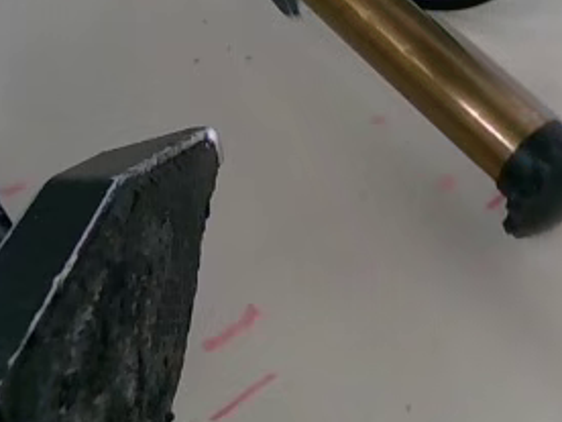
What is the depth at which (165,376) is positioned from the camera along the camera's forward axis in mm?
87

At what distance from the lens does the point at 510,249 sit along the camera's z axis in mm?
259

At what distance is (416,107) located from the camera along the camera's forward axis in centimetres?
26.5

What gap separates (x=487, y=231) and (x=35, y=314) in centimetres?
21.6

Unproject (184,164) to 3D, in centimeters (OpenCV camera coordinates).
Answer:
(-1.1, -0.6, 9.2)

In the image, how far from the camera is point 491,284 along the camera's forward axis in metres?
0.254

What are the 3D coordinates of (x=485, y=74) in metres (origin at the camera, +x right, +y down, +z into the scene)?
(0.067, -0.044, 0.252)

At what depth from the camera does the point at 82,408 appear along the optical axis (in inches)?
2.78

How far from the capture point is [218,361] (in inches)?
10.09

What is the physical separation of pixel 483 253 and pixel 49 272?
21.0 centimetres

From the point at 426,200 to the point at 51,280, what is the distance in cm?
21.5

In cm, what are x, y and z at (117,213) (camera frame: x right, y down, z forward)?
(-1.4, 0.0, 7.5)

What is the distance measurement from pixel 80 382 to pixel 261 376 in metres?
0.186

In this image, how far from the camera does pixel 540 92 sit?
282 millimetres

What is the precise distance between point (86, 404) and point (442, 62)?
0.209 metres

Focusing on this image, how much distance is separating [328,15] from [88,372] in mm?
234

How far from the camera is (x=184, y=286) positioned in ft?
0.298

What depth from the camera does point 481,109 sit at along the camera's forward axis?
245 millimetres
